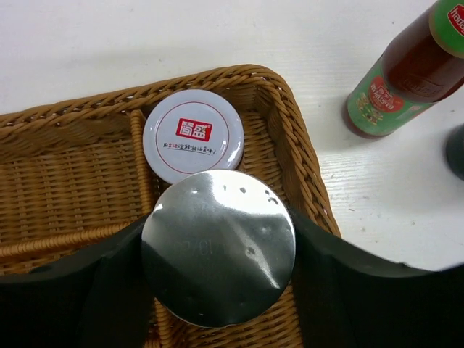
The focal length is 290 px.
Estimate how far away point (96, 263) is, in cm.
7.8
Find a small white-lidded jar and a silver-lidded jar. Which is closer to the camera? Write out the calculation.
Small white-lidded jar: pixel (193, 128), depth ≈ 17.1 cm
Silver-lidded jar: pixel (218, 235), depth ≈ 10.0 cm
Compare the depths: 10.0 < 17.1
Closer to the camera: silver-lidded jar
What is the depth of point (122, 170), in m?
0.267
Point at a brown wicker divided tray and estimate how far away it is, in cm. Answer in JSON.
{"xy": [77, 180], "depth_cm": 26.5}
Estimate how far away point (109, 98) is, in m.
0.223
